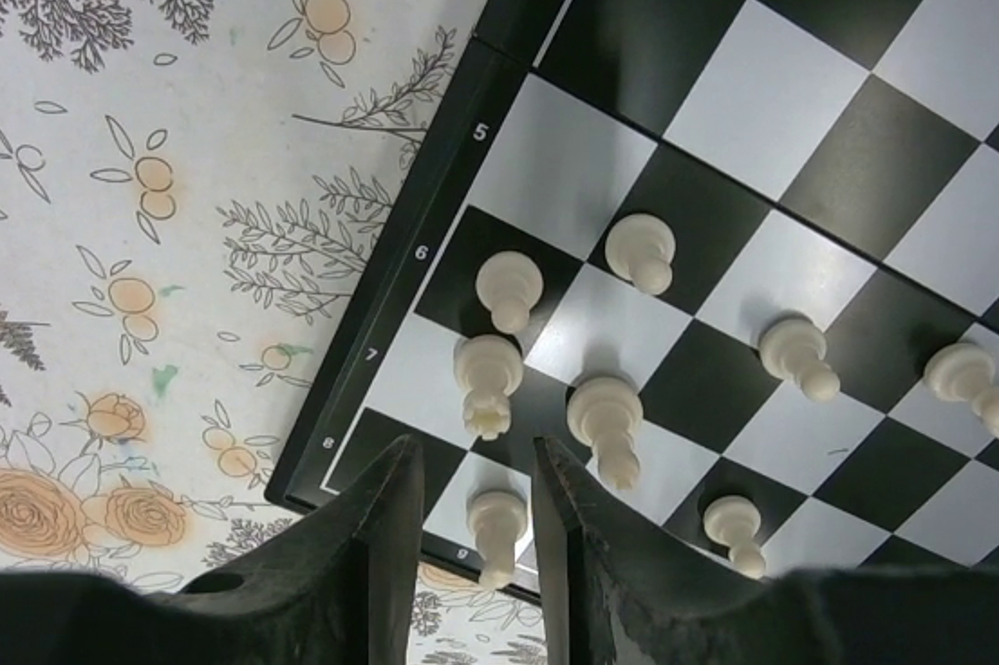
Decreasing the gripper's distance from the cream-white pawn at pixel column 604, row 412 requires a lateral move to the right.
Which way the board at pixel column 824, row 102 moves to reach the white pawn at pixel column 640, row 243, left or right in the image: left.
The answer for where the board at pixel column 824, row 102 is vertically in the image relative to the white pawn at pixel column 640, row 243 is up.
